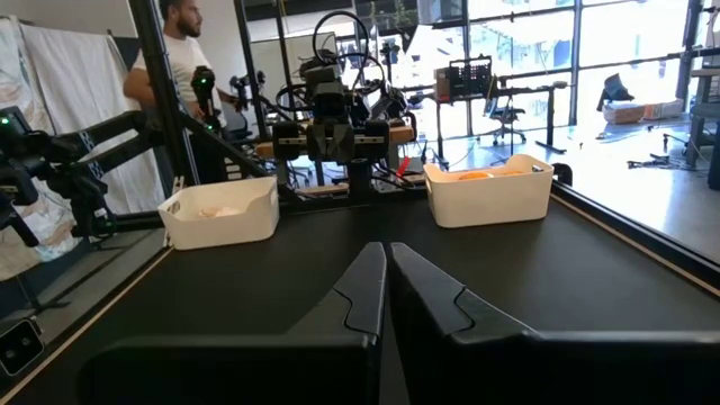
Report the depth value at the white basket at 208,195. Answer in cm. 73.3
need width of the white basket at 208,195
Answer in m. 0.200
